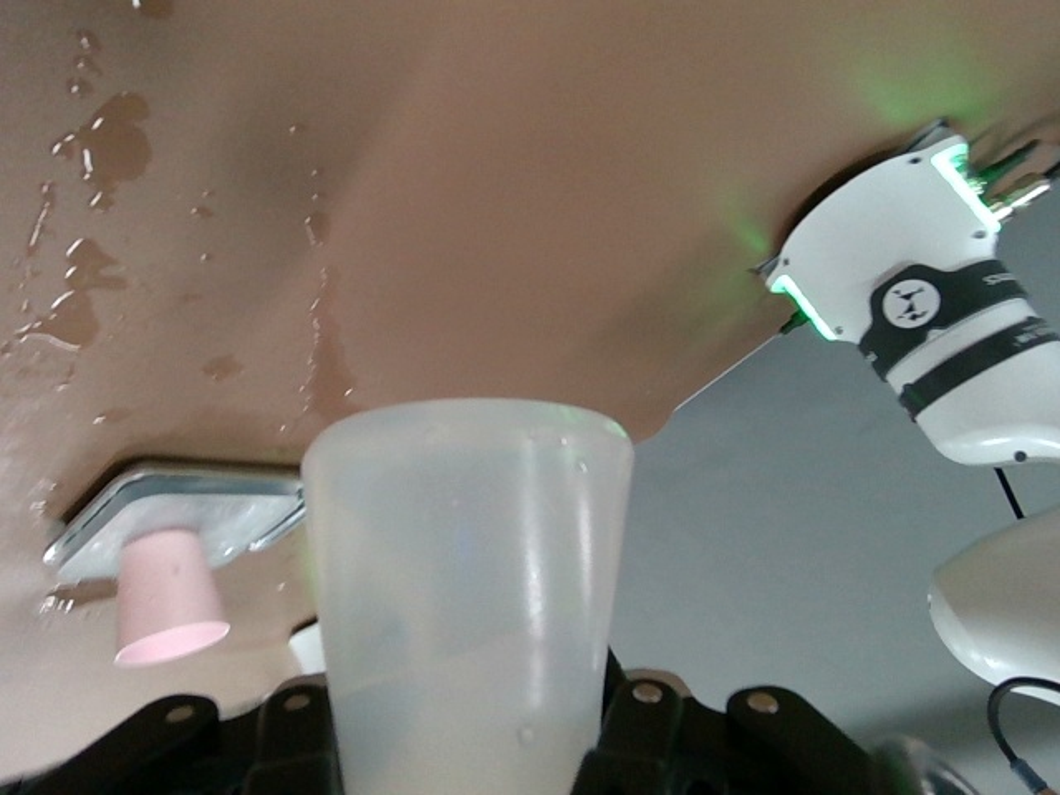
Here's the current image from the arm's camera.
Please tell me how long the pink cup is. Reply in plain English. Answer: That's around 99 millimeters.
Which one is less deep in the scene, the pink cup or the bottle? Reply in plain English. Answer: Pretty sure it's the bottle.
